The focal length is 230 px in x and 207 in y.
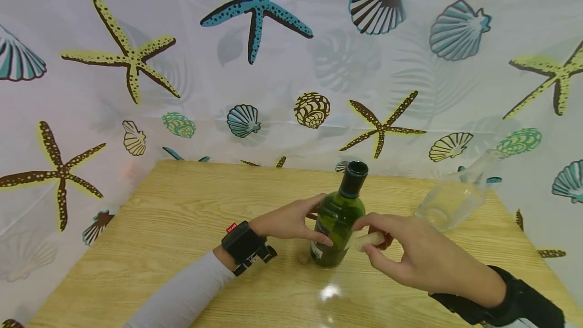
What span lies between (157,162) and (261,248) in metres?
0.512

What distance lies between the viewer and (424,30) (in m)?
0.393

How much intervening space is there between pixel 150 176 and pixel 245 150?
28.7cm

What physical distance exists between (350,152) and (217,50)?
406mm

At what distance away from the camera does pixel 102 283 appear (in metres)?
0.447

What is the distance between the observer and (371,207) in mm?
584

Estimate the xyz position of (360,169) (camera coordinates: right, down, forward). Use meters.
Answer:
(0.091, 0.009, 0.296)

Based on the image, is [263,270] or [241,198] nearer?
[263,270]

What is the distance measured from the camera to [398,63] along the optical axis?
0.438 metres

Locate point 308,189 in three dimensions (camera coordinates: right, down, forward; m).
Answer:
(0.052, 0.080, 0.642)

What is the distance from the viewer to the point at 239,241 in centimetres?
34.9

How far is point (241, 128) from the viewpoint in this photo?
0.589 metres

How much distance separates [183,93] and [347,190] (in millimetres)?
452

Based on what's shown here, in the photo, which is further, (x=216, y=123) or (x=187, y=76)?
(x=216, y=123)

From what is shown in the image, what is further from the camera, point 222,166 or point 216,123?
point 222,166

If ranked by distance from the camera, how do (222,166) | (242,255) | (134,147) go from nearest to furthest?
(242,255) < (134,147) < (222,166)

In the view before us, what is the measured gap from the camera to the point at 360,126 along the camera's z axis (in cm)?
54.4

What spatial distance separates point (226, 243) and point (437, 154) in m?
0.571

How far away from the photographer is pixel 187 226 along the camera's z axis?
546 millimetres

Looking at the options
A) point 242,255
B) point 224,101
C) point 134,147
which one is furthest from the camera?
point 134,147

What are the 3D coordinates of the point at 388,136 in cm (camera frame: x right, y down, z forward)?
(24.1, -7.5, 56.3)

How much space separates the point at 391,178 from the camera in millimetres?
663

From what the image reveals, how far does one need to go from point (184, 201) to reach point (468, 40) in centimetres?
71.2
